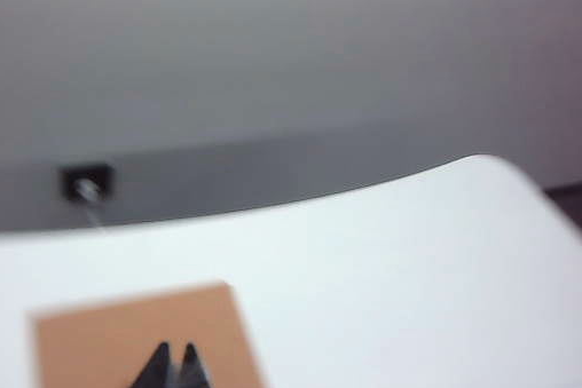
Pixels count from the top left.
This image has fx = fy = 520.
**Question:** How much do the fingers need to go left or right to get in line with the tan notebook? Answer in a sentence.
**Answer:** The lateral offset of the tan notebook from the gripper fingertips is 10.2 centimetres left.

**Question:** Tell me how much farther the gripper must advance to line up with the tan notebook. Answer in a sentence.
**Answer:** Along the tool axis, the tan notebook sits beyond the tool tip by 23.5 centimetres.

